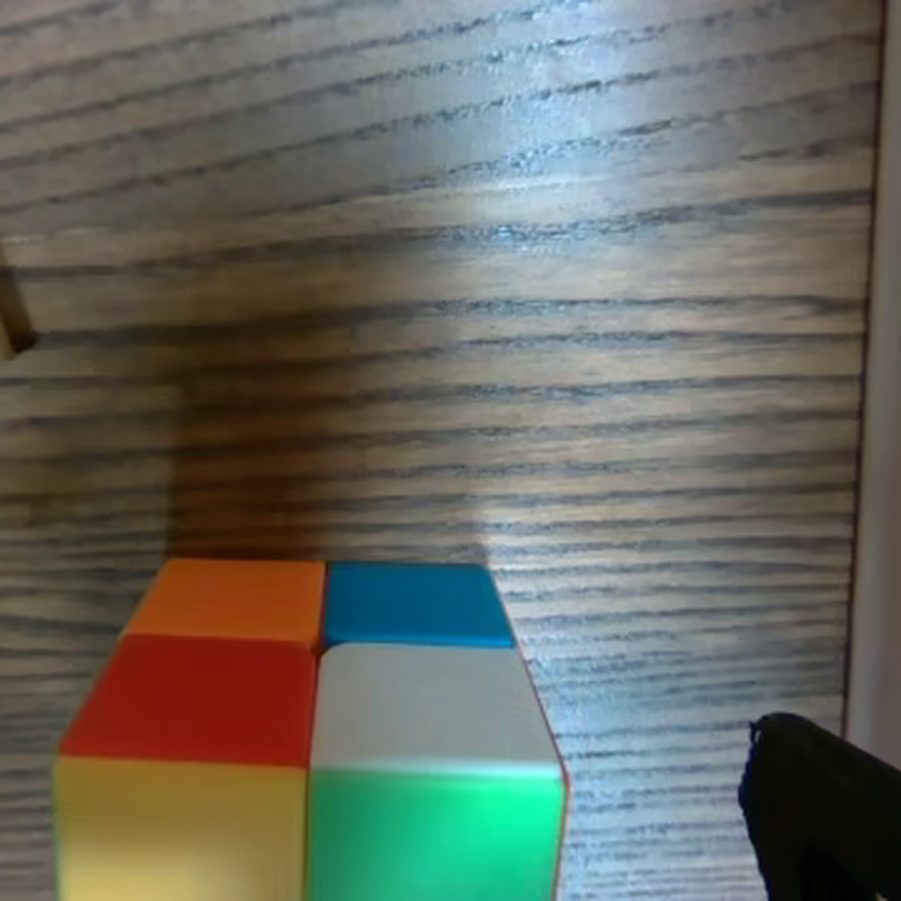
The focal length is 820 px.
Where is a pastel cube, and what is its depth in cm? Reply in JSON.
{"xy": [436, 764], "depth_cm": 7.7}
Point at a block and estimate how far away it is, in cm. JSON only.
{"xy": [396, 601], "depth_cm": 11.0}
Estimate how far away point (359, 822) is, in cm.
7.7
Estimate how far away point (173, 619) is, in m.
0.104
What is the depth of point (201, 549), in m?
0.123
